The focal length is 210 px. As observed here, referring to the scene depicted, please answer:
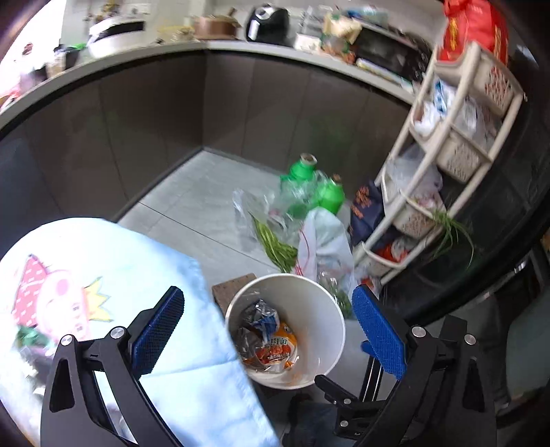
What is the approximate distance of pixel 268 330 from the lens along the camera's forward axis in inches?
16.88

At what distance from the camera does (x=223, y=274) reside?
0.859 metres

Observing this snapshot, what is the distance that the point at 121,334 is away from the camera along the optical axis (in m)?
0.061

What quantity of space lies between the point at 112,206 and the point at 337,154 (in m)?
1.203

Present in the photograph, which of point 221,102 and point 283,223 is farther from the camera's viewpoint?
point 221,102

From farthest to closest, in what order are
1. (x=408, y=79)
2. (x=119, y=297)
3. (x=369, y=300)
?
(x=408, y=79)
(x=119, y=297)
(x=369, y=300)

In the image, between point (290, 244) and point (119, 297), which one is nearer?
point (119, 297)

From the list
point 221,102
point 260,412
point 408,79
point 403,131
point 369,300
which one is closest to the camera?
point 369,300

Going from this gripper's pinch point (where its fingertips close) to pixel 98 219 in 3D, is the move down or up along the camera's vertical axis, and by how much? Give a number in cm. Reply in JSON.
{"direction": "up", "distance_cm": 5.3}

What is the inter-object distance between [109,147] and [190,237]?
57.4cm

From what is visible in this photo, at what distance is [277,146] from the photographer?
1.183m

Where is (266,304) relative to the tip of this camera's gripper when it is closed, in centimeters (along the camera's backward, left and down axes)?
(-28.4, 0.8, 11.4)

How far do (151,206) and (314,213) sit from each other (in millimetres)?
838

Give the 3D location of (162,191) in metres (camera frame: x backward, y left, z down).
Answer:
(-1.092, 0.617, -0.234)

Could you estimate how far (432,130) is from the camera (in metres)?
0.422

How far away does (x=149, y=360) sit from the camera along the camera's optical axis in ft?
0.213

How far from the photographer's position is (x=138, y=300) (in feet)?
0.643

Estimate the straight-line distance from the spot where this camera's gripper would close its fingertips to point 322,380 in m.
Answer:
0.136

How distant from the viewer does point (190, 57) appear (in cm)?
78.0

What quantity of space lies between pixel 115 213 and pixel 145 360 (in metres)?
1.085

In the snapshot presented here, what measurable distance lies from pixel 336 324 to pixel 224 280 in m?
0.589

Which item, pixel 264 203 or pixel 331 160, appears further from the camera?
pixel 331 160

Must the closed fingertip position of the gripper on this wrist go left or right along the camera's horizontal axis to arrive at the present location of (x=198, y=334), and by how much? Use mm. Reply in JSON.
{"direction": "left", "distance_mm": 73}

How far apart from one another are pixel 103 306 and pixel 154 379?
0.342 feet

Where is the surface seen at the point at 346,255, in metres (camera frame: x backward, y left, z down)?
(-0.815, -0.309, 0.097)

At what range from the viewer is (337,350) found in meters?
0.293

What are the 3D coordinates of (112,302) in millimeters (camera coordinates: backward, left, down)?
(-185, 182, 82)
